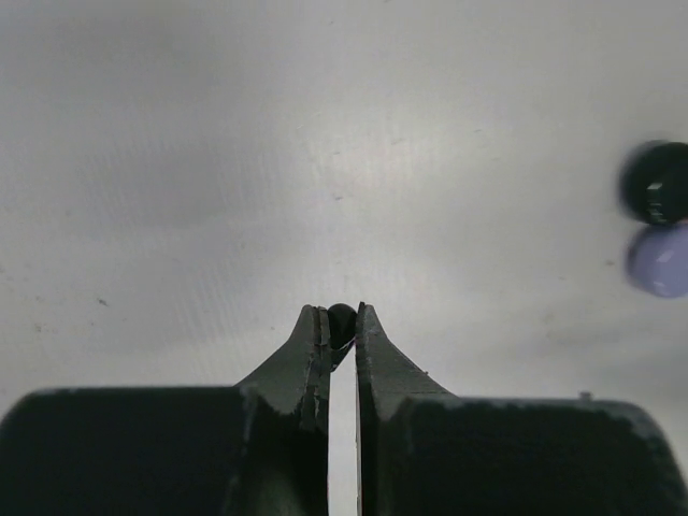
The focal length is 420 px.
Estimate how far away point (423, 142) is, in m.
0.224
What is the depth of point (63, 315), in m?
0.216
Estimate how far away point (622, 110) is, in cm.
24.0
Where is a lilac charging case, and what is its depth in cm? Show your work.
Location: (658, 260)
Edges: (658, 228), (658, 296)
Size in the image = 296 - 228 = 68 px
Physical size ≈ 4.3 cm
Depth = focal length · physical size / size in the image = 420 · 4.3 / 68 = 26.6 cm
